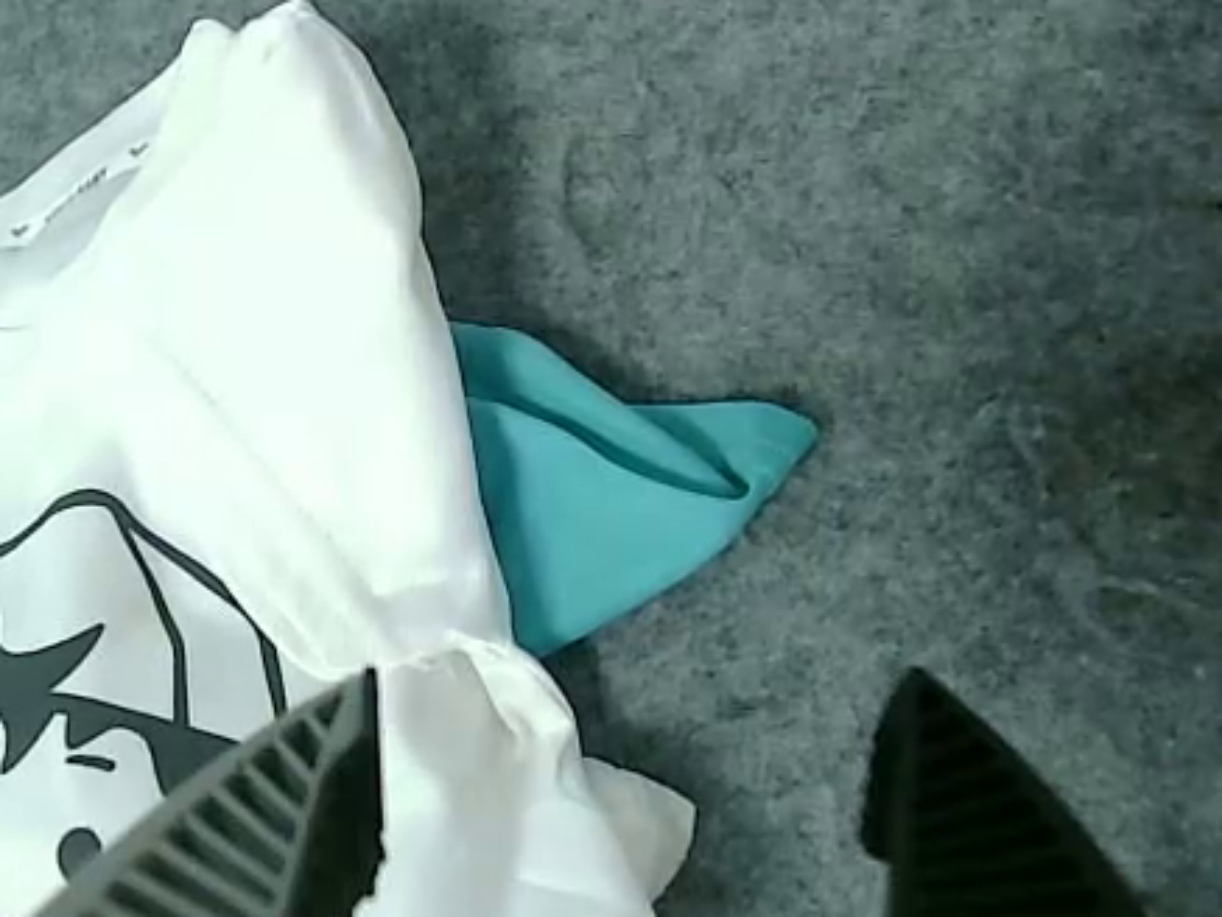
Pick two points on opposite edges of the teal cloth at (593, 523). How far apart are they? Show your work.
Physical size ≈ 5.7 cm
Edges: (558, 647), (628, 405)
Size in the image = √((628 - 558)² + (647 - 405)²) = 252 px
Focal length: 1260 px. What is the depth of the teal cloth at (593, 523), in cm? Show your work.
Distance from the camera = focal length × physical size / size in the image = 1260 × 5.7 / 252 = 28.5 cm
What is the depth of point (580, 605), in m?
0.285
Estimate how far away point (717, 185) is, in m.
0.300
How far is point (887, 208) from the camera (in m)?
0.287
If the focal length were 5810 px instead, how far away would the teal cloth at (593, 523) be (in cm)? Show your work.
Distance from the camera = focal length × physical size / size in the image = 5810 × 5.7 / 252 = 131.4 cm
